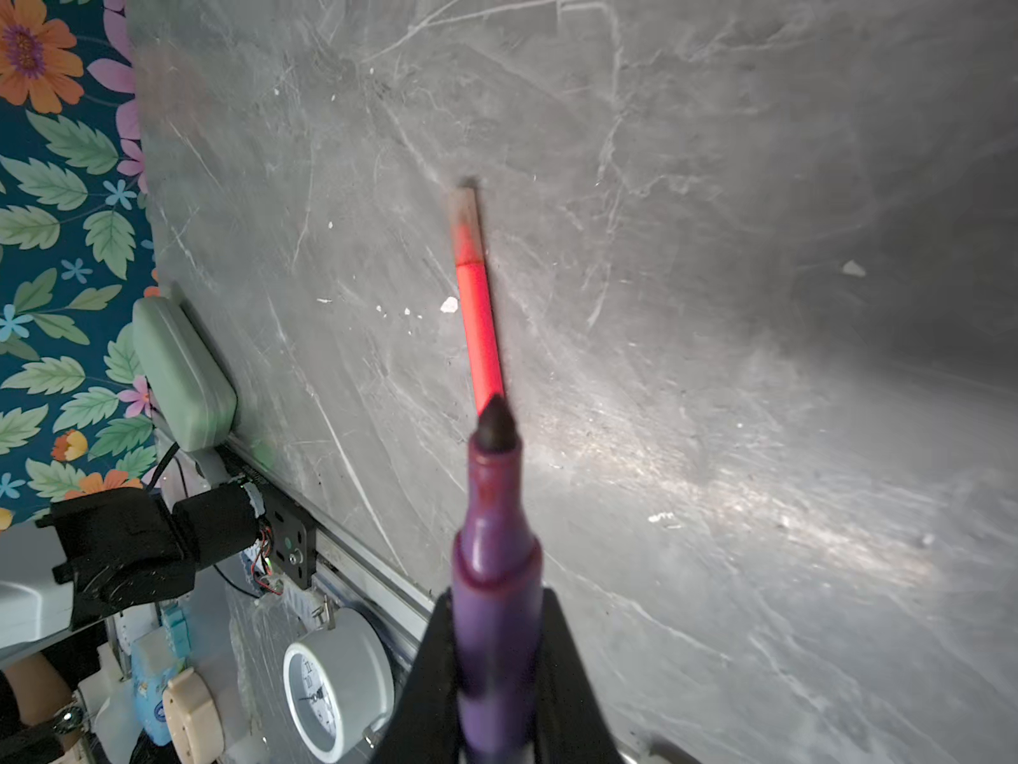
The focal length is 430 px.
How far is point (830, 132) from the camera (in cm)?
13.6
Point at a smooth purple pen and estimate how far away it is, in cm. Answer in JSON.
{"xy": [504, 686], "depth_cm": 6.2}
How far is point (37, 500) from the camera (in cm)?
55.1
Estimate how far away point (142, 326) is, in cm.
45.5
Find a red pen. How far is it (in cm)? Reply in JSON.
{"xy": [461, 205], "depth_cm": 21.9}
